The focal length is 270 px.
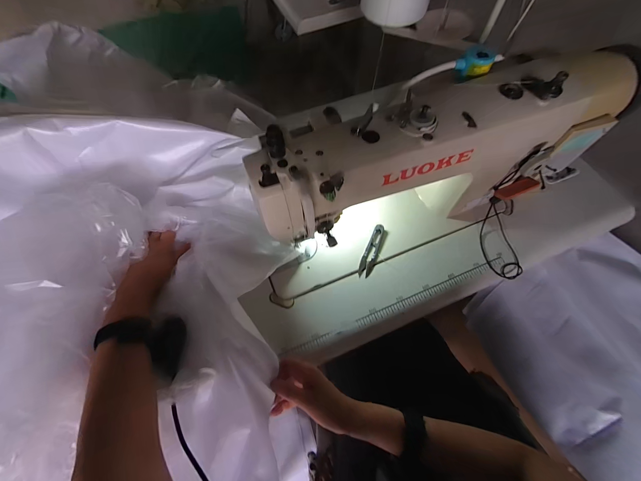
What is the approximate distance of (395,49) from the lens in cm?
113.4

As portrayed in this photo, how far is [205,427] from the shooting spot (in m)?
0.346

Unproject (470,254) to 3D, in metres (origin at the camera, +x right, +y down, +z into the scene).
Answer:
(0.272, 0.026, 0.499)

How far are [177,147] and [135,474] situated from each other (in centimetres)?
43.4

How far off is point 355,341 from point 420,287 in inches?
5.70

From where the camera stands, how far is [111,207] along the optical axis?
15.40 inches

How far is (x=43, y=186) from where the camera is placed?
1.306 ft

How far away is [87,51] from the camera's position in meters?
1.052

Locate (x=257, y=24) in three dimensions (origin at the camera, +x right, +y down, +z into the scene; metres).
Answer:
(-0.431, -1.472, 1.874)

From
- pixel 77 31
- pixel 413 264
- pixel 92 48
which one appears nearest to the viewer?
pixel 413 264

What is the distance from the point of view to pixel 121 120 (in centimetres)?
42.1

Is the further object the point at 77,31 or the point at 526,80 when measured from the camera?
the point at 77,31

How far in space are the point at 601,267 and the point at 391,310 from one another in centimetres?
66.1

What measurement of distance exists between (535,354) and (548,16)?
0.828 metres

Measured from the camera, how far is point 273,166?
11.79 inches

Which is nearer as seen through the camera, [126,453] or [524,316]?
[126,453]

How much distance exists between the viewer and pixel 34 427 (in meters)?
0.269

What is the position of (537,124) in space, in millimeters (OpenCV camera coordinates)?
(298, -159, 377)

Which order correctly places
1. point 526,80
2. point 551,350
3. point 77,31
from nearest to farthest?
point 526,80
point 551,350
point 77,31

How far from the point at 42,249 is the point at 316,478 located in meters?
0.632

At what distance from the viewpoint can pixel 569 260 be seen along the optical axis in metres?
0.690

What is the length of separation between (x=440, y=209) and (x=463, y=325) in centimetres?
45.5
